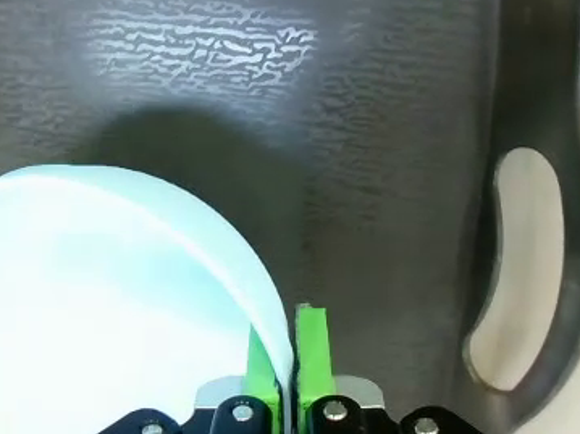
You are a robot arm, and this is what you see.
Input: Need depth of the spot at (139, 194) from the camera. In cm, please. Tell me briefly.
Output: Depth: 12.2 cm.
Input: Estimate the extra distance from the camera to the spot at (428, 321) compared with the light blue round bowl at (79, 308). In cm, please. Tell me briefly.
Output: Roughly 3.7 cm farther from the camera.
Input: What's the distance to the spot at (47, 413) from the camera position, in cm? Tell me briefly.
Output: 17.2 cm or so.
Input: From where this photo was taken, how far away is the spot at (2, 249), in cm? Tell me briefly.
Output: About 14.9 cm from the camera.
